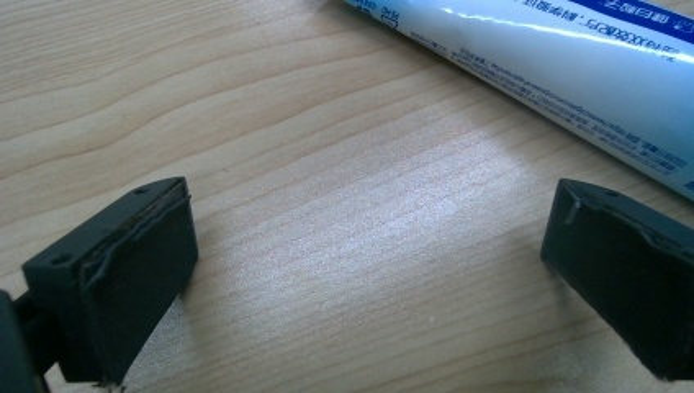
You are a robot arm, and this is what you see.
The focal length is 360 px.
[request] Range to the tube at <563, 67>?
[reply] 3.8 inches.
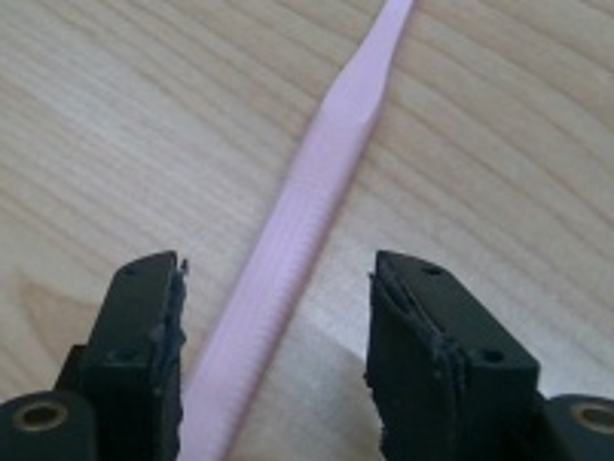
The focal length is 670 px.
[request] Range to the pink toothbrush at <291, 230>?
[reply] 5.6 inches.
